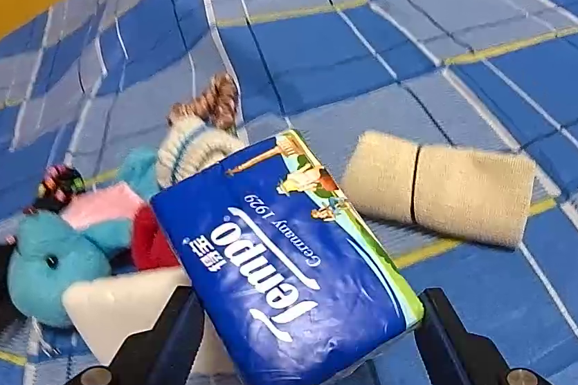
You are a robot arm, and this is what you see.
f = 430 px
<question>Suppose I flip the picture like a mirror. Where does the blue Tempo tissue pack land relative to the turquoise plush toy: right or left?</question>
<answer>Left</answer>
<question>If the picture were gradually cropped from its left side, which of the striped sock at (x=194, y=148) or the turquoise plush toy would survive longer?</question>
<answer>The striped sock</answer>
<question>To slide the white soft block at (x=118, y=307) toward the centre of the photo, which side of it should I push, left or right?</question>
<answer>Left</answer>
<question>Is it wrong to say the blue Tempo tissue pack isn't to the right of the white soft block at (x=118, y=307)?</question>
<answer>Yes</answer>
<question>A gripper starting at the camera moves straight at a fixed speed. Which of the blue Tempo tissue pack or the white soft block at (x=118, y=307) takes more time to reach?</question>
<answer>The white soft block</answer>
